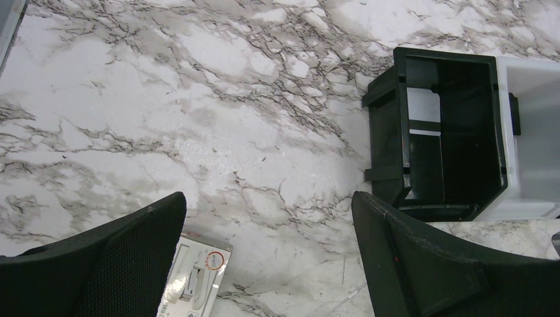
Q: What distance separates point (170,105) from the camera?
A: 31.0 cm.
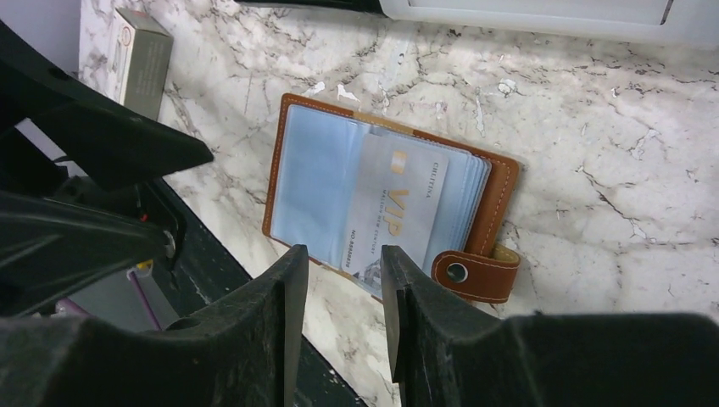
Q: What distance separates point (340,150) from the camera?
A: 22.2 cm.
